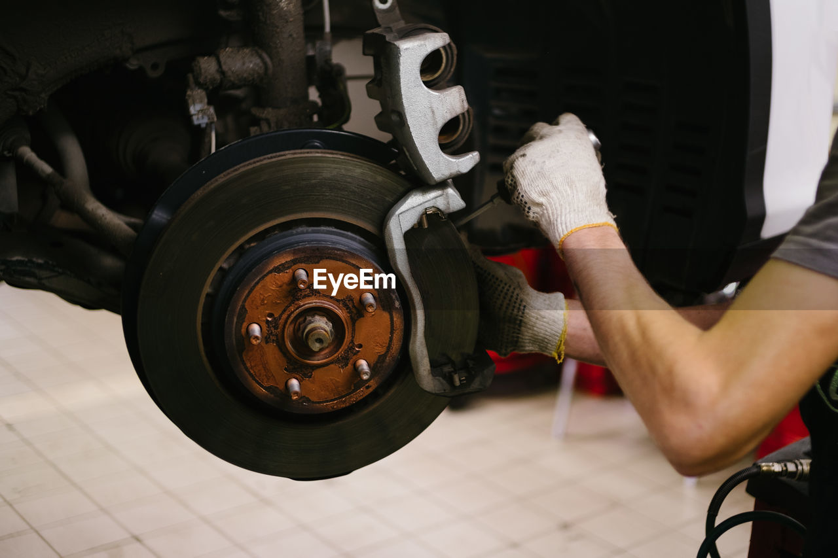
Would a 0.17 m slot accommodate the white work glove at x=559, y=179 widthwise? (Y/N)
Y
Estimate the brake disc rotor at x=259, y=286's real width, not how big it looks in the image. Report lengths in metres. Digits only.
0.319
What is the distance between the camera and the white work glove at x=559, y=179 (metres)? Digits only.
1.084
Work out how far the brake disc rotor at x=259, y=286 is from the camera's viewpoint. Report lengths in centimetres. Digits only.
106.7
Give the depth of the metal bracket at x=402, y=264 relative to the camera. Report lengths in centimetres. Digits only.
108.9
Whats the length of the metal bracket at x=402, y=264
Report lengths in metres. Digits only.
0.189
